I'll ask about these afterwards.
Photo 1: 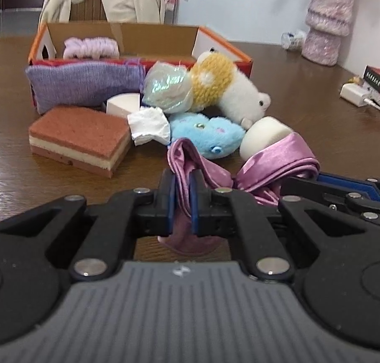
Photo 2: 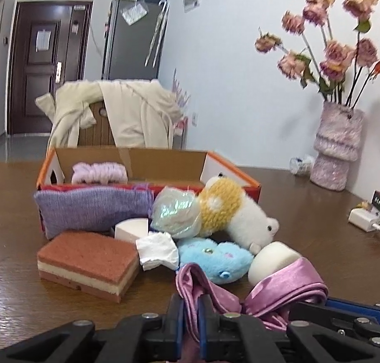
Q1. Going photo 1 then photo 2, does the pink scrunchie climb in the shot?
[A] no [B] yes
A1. A

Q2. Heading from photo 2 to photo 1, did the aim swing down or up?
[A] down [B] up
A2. A

